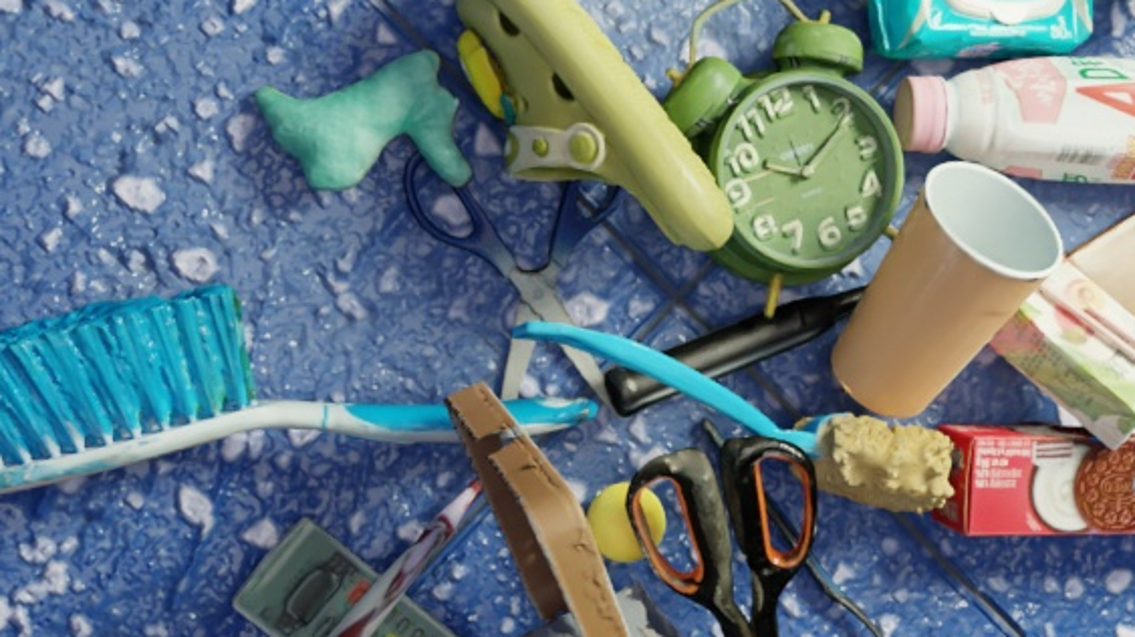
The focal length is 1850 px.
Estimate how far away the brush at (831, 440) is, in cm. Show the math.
Edges: (512, 332), (954, 463)
True size across the line of sight ≈ 23.2 cm
Apparent size = √((954 − 512)² + (463 − 332)²) = 461 px
Distance from the camera = focal length × true size ÷ apparent size = 1850 × 23.2 ÷ 461 = 93.1 cm
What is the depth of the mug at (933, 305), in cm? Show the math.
Edges: (1022, 186), (846, 392)
True size across the line of sight ≈ 13.8 cm
Apparent size = √((1022 − 846)² + (392 − 186)²) = 271 px
Distance from the camera = focal length × true size ÷ apparent size = 1850 × 13.8 ÷ 271 = 94.2 cm
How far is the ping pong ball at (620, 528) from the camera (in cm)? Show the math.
Edges: (626, 482), (626, 563)
True size across the line of sight ≈ 4.2 cm
Apparent size = 563 − 482 = 81 px
Distance from the camera = focal length × true size ÷ apparent size = 1850 × 4.2 ÷ 81 = 95.9 cm
